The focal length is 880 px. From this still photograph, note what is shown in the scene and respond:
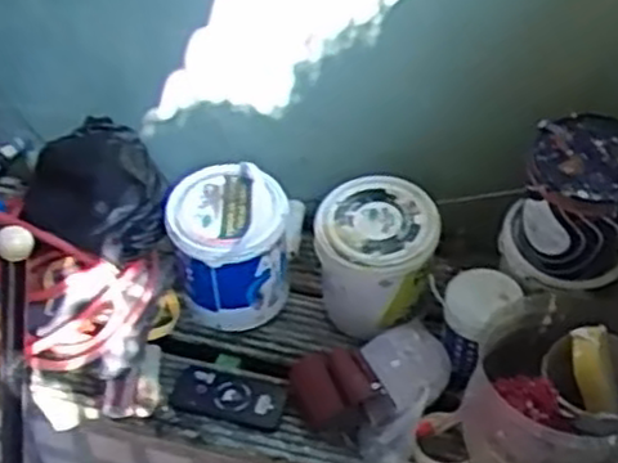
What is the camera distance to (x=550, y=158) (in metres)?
1.134

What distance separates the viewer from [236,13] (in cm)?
124.2

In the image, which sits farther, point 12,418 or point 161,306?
point 161,306

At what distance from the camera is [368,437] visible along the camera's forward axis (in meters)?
1.204

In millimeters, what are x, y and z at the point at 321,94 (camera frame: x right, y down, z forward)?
(19, -212, 1366)

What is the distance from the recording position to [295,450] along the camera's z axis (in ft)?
3.987

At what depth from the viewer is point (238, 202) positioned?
1.274 meters

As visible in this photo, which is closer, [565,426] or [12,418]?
[565,426]

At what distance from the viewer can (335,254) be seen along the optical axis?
124.3 centimetres

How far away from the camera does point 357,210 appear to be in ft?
4.167

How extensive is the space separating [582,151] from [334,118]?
446mm

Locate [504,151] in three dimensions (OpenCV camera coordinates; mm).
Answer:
(316, -130, 1430)

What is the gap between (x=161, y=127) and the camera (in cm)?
142.5

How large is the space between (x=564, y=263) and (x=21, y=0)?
887mm

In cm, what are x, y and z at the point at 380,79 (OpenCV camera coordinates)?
(10.8, -23.1, 133.7)

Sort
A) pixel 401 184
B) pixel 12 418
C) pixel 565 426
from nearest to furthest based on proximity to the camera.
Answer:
pixel 565 426, pixel 12 418, pixel 401 184

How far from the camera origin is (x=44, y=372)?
4.128ft

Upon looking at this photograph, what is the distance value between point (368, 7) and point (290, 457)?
627mm

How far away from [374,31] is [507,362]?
0.499 meters

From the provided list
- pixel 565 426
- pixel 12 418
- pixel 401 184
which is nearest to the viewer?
pixel 565 426

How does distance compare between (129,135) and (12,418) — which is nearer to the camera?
(12,418)

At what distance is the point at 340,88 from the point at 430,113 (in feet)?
0.521

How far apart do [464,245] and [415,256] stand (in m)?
0.269
